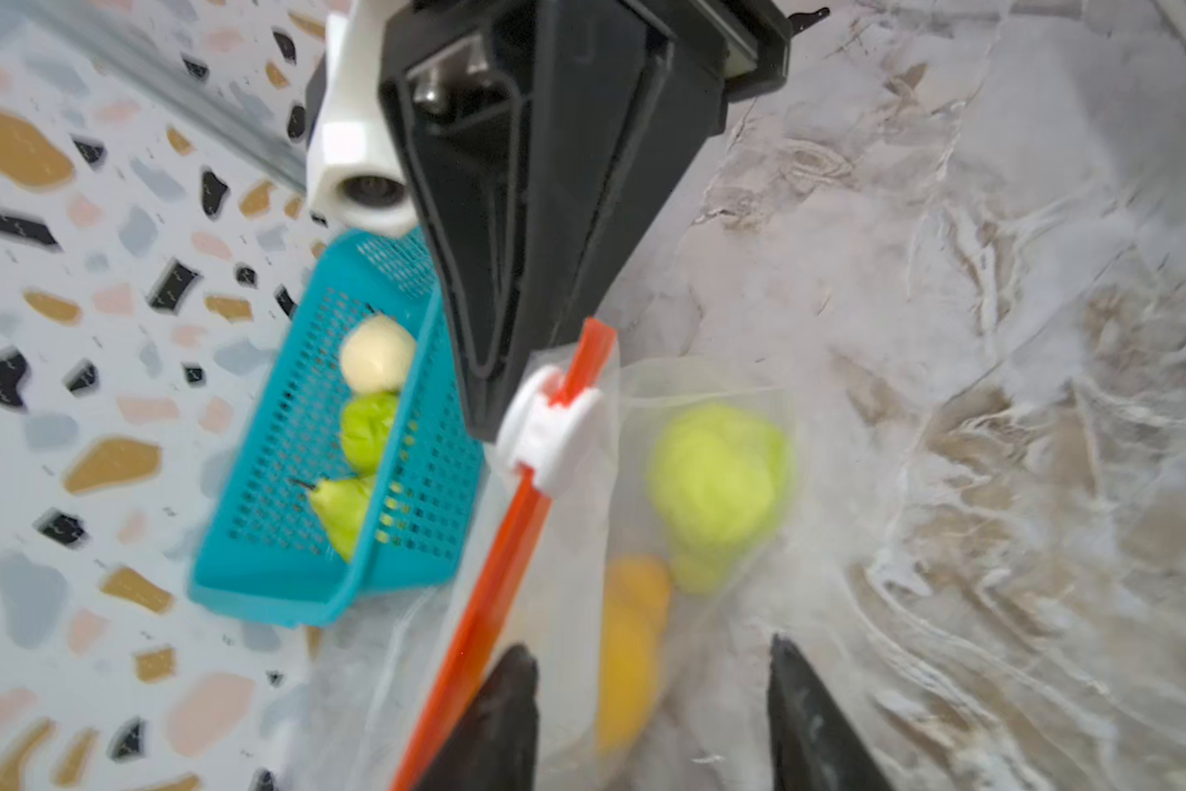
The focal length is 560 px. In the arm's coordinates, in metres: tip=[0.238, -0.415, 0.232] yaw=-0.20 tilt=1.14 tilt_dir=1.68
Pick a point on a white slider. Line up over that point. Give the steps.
White slider: at (551, 431)
Going straight down, the gripper lands at: (924, 712)
Offset right in the image: about -0.007 m
Offset up in the image: about 0.034 m
Image right, in the arm's axes = (cos(yaw), sin(yaw)) = (cos(-0.20), sin(-0.20)) = (0.980, -0.199)
Image up, in the arm's axes = (-sin(yaw), cos(yaw)) = (0.199, 0.980)
Move = offset right * image right + offset up * image up = -0.007 * (0.980, -0.199) + 0.034 * (0.199, 0.980) = (0.000, 0.035) m
Goal = tip + move = (0.238, -0.415) + (0.000, 0.035) = (0.238, -0.380) m
Distance to move = sqrt(0.000^2 + 0.035^2) = 0.035 m
Lined up before moving (within 0.02 m)? 0.035 >= 0.02, so no
